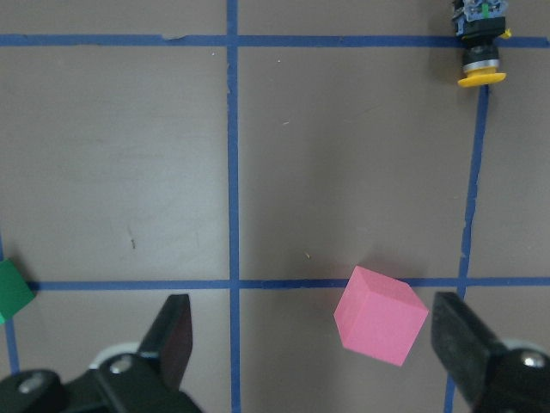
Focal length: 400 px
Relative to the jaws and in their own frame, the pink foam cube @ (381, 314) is 2.9 in right, 3.9 in down and 7.4 in forward.
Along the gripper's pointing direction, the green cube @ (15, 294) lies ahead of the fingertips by 8.4 in.
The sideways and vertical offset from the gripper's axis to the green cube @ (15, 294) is 10.9 in left and 3.8 in down.
